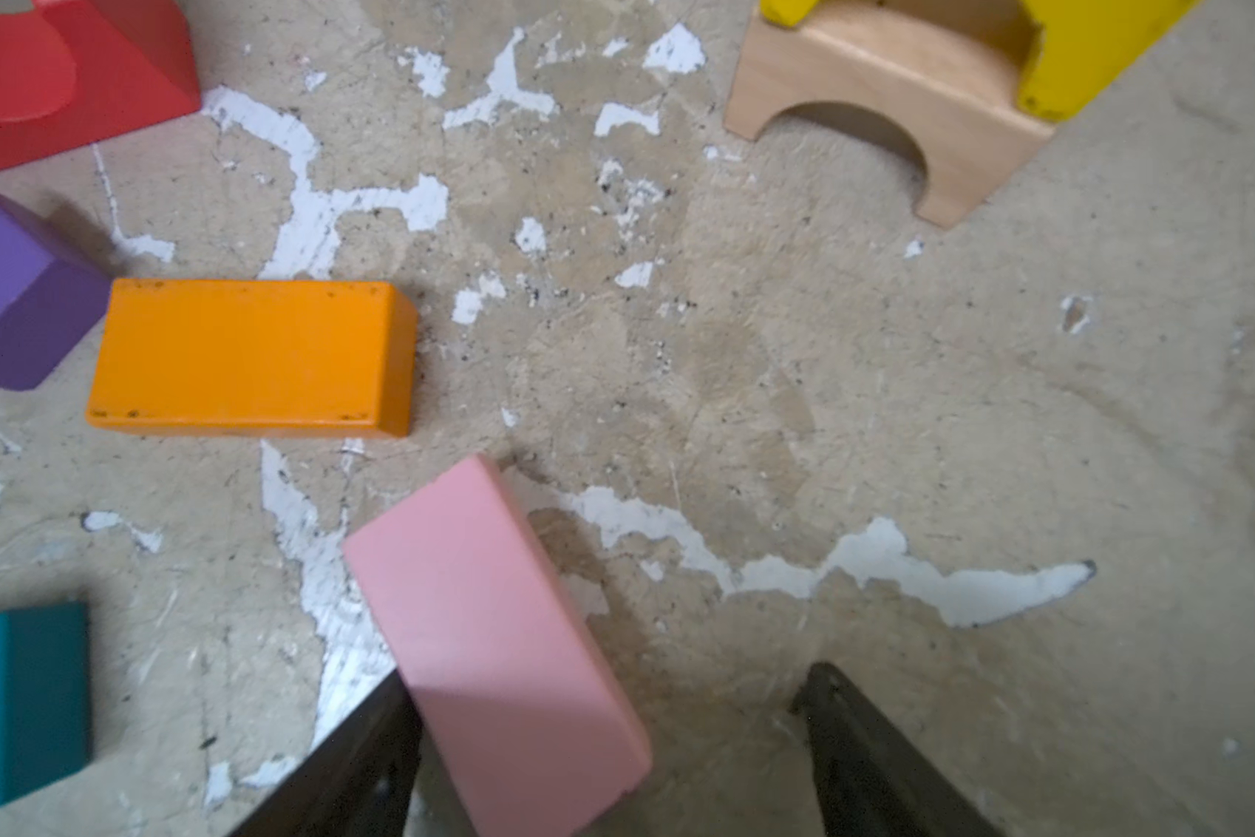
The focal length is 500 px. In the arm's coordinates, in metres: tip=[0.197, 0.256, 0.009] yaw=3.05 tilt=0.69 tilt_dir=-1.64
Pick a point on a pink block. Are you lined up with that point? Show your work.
Pink block: pixel (497, 646)
Spot straight below the gripper: (607, 696)
Gap right in the picture ≈ -0.018 m
Gap up in the picture ≈ 0.011 m
Picture right, in the arm's axes = (cos(yaw), sin(yaw)) = (cos(3.05), sin(3.05)) = (-0.996, 0.091)
Picture up, in the arm's axes = (-sin(yaw), cos(yaw)) = (-0.091, -0.996)
Move = gap right * picture right + gap up * picture up = -0.018 * (-0.996, 0.091) + 0.011 * (-0.091, -0.996) = (0.017, -0.013) m
New position = tip + move = (0.197, 0.256) + (0.017, -0.013) = (0.214, 0.243) m
Length of the move = sqrt(0.017^2 + (-0.013)^2) = 0.021 m
Lined up (within 0.02 m)? 0.021 >= 0.02, so no
